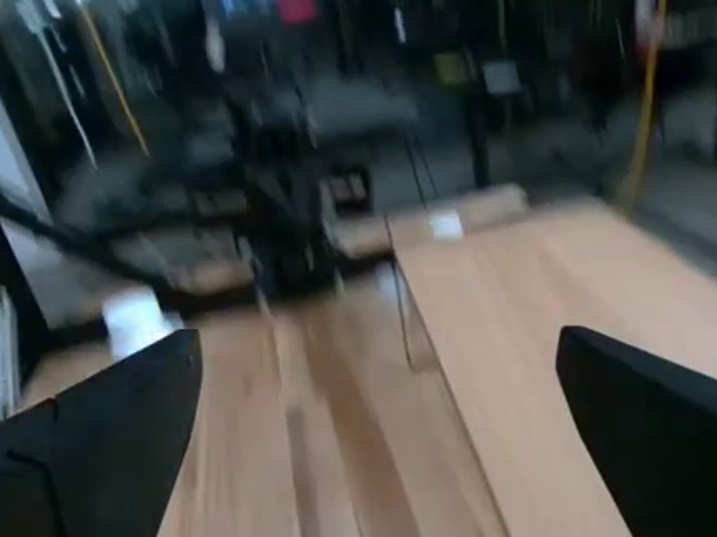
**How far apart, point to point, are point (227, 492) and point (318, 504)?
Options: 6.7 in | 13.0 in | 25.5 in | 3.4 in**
3.4 in

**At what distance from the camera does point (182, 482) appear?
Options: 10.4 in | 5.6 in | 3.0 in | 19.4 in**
19.4 in

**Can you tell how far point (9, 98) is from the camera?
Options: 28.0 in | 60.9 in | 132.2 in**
132.2 in

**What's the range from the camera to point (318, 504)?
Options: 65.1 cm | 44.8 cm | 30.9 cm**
44.8 cm

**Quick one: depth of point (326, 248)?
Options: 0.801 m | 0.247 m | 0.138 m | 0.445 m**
0.801 m

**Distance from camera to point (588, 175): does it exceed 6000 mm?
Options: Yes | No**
No

